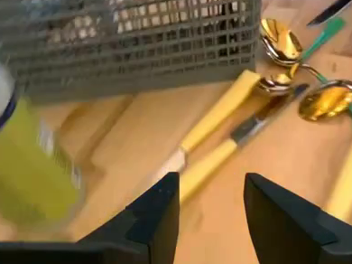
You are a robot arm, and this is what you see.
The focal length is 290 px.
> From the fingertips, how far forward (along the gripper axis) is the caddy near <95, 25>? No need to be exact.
20 centimeters
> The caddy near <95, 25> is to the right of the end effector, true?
No
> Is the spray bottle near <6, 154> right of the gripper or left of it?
Left
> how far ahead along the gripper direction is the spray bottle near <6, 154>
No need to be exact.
6 centimeters
